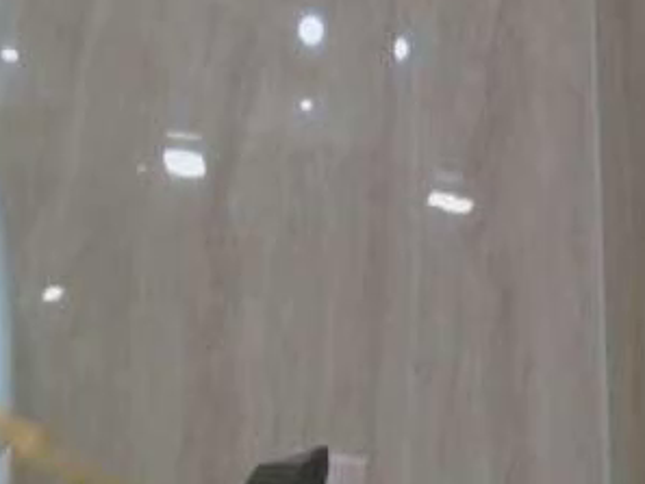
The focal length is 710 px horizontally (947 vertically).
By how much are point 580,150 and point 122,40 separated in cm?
38.1

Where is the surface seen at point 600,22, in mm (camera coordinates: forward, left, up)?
(616, -256, 154)

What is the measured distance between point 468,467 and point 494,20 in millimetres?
296

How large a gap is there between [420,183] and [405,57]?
3.41 inches

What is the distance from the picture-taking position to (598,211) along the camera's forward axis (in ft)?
1.904

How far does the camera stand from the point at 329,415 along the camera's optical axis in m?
0.529

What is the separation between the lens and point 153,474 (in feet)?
1.696

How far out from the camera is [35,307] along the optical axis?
540 mm

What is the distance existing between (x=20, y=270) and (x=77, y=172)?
64mm

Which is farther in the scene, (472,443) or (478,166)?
(478,166)

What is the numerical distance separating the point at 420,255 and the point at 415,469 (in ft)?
0.416

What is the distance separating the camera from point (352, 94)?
0.590m

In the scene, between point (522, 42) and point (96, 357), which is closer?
point (96, 357)

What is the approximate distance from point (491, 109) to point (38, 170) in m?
0.351

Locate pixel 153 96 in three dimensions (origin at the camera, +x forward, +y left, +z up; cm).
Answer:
(58.0, 12.5, 8.4)

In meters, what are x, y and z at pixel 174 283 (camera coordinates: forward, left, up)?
(0.547, 0.103, -0.023)

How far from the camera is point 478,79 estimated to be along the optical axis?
600mm

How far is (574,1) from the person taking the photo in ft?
2.061

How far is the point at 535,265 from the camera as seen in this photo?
56.4 cm

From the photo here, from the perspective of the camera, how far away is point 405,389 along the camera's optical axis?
21.08 inches
